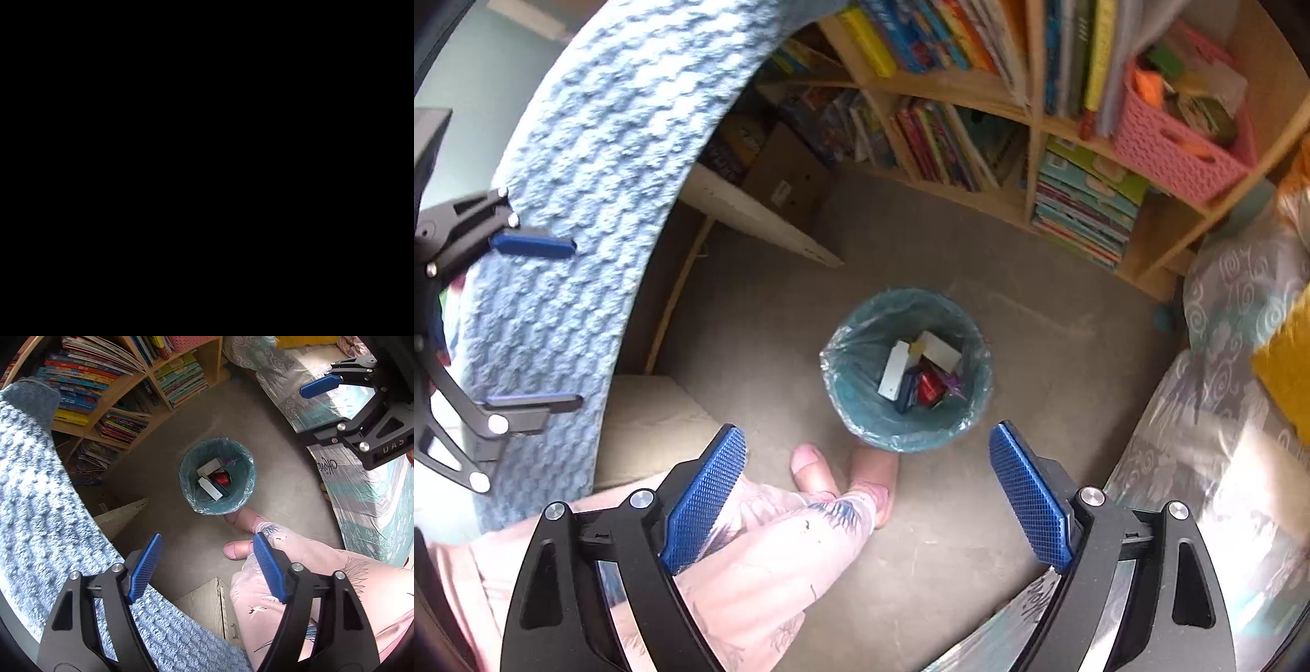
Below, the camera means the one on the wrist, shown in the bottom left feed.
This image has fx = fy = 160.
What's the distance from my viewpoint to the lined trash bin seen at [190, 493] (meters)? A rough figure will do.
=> About 0.51 m.
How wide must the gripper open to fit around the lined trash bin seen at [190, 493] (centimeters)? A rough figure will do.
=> About 24 cm.
